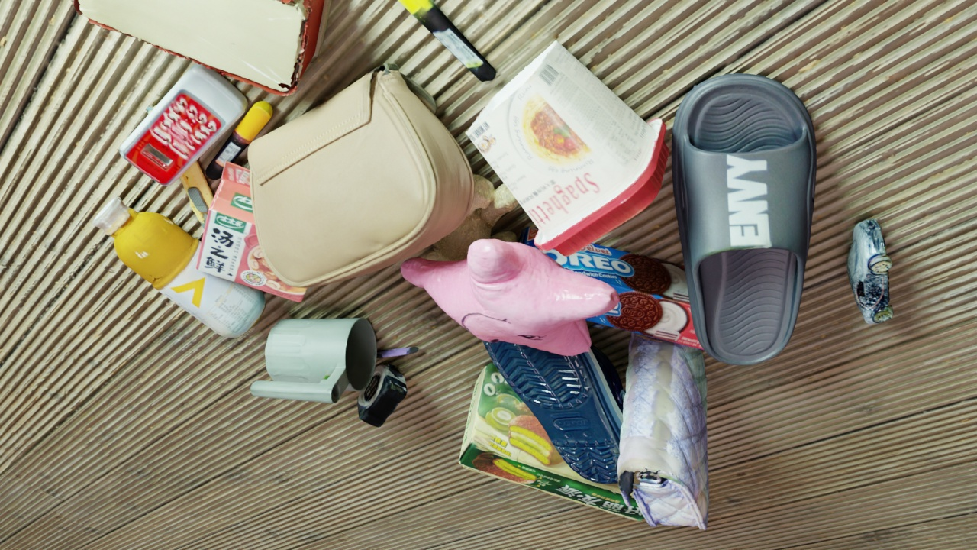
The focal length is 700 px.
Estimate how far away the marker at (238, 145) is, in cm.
64.6
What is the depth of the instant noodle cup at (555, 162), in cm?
53.9
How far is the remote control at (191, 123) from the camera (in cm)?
62.9
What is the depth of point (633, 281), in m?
0.647
